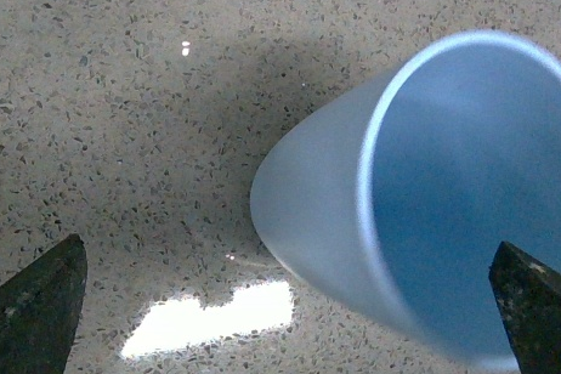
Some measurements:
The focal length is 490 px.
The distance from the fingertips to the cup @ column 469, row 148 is 87mm.
